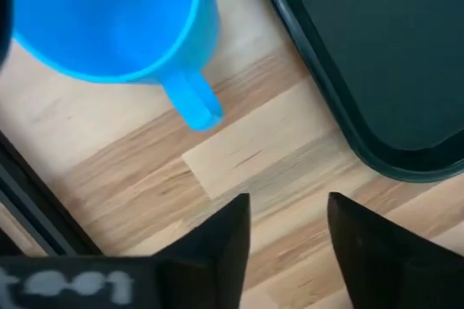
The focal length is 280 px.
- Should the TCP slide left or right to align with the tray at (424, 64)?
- That's right.
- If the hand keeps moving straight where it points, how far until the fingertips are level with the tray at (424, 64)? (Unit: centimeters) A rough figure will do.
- About 13 cm.
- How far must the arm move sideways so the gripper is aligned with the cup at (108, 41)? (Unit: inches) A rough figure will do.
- Approximately 5 in left.
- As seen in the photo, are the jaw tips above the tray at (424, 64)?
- No.
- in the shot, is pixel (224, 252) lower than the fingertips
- Yes.
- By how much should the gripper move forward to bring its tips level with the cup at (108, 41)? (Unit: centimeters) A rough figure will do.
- Estimated 11 cm.
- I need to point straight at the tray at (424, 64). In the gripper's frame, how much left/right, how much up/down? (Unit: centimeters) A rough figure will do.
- The gripper should go 11 cm right and 5 cm up.
